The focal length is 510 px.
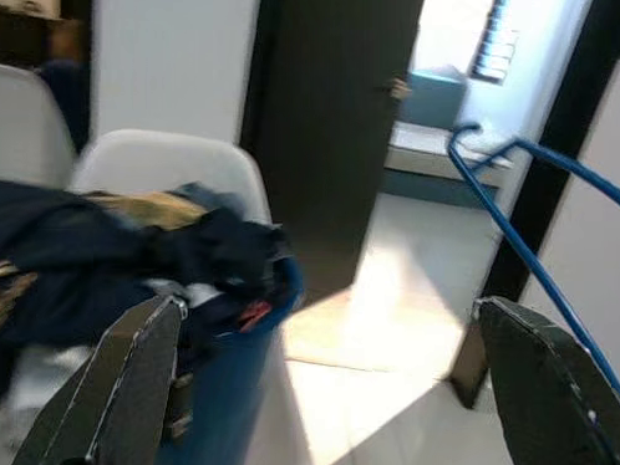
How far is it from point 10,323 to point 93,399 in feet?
1.378

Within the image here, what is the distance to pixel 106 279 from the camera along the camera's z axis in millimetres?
450

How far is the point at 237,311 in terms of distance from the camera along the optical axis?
494mm

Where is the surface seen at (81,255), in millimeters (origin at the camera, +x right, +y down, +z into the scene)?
(-209, 21, 462)

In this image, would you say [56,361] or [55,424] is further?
[56,361]

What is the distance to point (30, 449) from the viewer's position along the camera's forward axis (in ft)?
0.219

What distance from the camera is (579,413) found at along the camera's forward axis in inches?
2.88

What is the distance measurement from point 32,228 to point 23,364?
12.8 cm

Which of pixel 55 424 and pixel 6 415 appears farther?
pixel 6 415

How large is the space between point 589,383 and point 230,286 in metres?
0.449

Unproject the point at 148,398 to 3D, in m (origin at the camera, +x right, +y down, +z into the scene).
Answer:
(-0.029, 0.030, 0.091)

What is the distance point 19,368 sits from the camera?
448 millimetres

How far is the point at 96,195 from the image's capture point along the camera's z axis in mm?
706

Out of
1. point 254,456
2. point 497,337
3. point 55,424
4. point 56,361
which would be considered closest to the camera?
point 55,424

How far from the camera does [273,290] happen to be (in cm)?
60.5

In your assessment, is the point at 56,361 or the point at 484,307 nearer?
the point at 484,307

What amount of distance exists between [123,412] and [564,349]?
2.78 inches

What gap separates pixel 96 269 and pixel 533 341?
0.440m

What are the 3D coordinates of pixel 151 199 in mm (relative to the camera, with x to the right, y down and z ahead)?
(-220, -46, 706)

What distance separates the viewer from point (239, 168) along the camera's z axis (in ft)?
2.796

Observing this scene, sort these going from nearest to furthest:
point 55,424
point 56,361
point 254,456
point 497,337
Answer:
point 55,424 → point 497,337 → point 56,361 → point 254,456

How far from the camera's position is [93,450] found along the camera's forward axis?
0.067 metres
